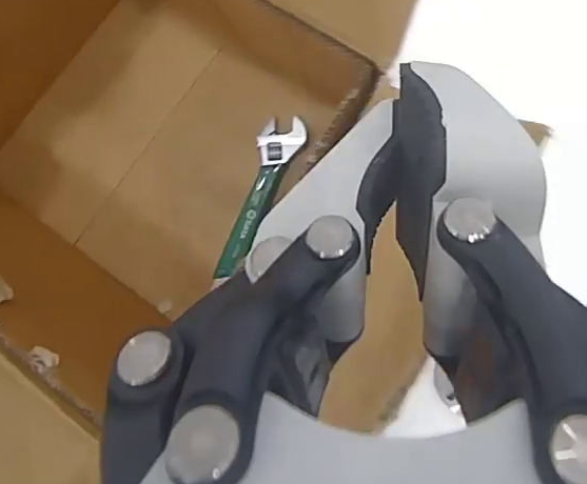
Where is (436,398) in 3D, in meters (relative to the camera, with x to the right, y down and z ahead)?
(0.110, 0.122, 0.417)

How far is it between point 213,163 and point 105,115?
111 mm

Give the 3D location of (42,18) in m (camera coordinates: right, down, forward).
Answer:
(-0.211, -0.183, 0.434)

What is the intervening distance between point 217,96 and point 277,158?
0.276ft

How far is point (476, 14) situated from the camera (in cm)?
40.7

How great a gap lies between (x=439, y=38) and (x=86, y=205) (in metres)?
0.340

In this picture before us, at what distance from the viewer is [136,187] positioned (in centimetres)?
47.7

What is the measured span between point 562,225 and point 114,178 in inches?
15.18

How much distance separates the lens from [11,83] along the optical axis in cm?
45.8

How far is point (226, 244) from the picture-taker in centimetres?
45.4

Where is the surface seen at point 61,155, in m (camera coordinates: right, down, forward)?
(-0.205, -0.078, 0.492)

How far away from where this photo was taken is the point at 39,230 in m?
0.471

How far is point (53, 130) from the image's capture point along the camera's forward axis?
49.4 centimetres

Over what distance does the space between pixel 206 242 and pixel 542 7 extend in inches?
14.19

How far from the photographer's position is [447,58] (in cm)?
41.5

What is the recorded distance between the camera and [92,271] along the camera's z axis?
1.517ft

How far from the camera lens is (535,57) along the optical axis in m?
0.395
